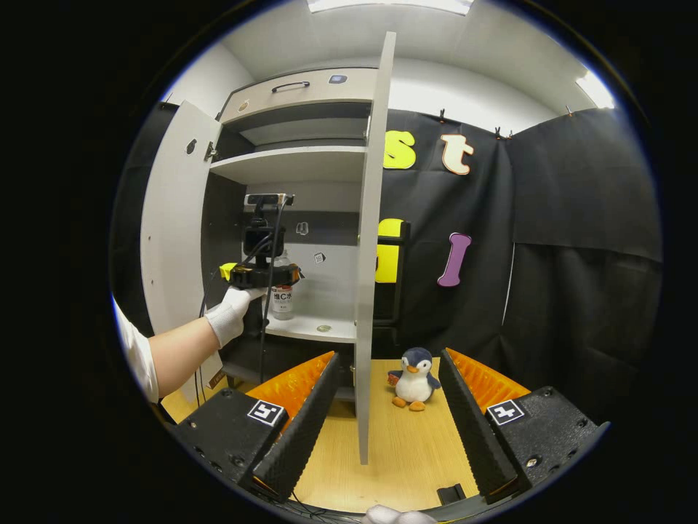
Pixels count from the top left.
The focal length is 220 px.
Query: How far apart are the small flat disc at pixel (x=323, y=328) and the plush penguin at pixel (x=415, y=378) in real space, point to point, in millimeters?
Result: The distance is about 320 millimeters.
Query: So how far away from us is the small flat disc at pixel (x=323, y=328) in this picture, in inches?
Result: Maybe 18.1 inches.
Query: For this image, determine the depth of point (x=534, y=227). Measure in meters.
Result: I'd say 0.775 meters.
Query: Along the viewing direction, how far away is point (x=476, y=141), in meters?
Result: It's 0.889 meters away.
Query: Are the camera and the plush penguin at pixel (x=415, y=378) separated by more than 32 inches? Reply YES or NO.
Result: NO
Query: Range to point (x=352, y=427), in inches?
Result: Maybe 16.8 inches.
